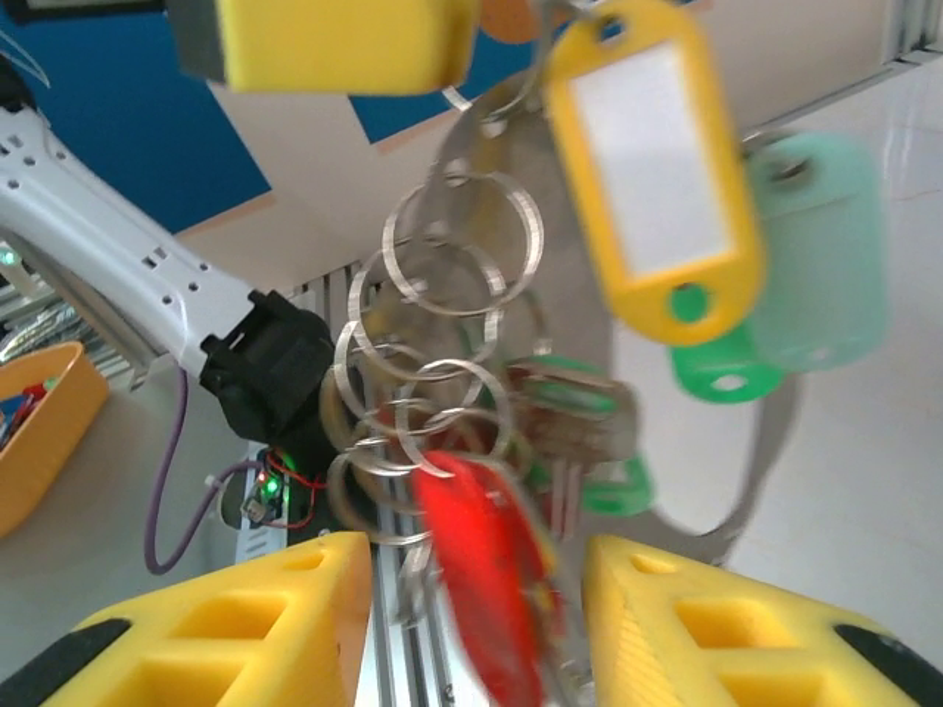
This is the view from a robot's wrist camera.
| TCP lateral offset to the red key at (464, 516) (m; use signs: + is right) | -0.002 |
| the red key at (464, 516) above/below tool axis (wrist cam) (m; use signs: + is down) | -0.011 |
